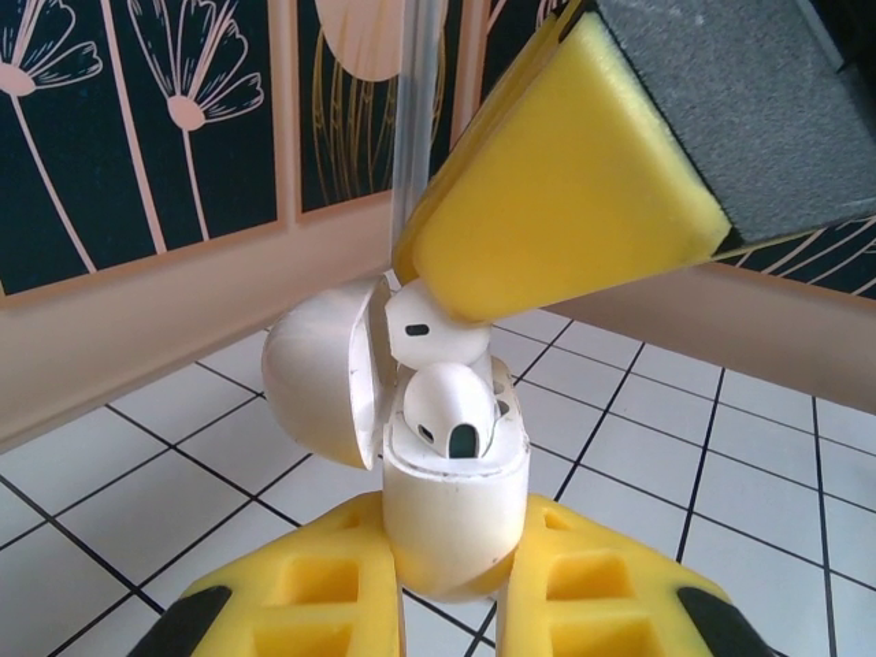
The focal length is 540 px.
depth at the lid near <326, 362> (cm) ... 7
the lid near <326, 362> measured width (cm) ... 2
